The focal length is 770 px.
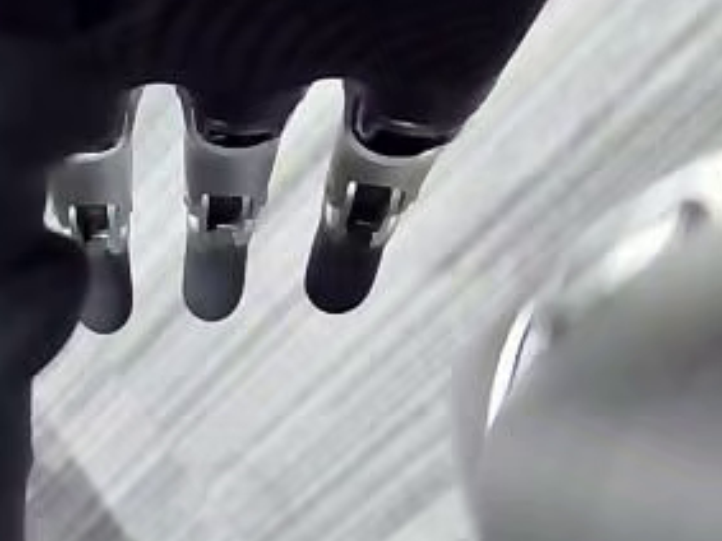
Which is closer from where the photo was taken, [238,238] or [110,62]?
[110,62]

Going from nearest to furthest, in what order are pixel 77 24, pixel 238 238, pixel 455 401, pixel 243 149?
pixel 77 24
pixel 243 149
pixel 238 238
pixel 455 401

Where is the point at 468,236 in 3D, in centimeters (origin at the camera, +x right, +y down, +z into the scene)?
(7.5, -2.2, 60.5)

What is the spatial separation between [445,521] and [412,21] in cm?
53.1

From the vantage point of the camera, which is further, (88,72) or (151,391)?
(151,391)

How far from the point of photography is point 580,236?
581 millimetres

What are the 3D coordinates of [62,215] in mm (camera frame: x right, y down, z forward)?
(-57, -11, 143)

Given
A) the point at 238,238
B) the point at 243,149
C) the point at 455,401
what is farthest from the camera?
the point at 455,401

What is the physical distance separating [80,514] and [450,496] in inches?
13.78

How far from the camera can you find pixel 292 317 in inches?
25.14

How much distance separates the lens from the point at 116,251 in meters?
0.155

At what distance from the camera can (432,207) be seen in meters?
0.616

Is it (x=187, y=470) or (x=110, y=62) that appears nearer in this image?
(x=110, y=62)

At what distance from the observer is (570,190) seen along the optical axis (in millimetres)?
587

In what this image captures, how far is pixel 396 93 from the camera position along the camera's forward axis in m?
0.107

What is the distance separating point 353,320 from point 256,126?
500 mm

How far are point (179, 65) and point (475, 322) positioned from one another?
1.697ft

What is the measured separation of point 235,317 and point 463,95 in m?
0.559

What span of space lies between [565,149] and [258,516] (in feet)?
1.173

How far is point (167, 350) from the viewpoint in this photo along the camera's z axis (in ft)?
2.199

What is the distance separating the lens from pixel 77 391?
0.696 meters

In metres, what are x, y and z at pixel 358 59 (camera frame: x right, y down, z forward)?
(-0.001, -0.024, 0.096)

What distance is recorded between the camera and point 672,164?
0.570 metres
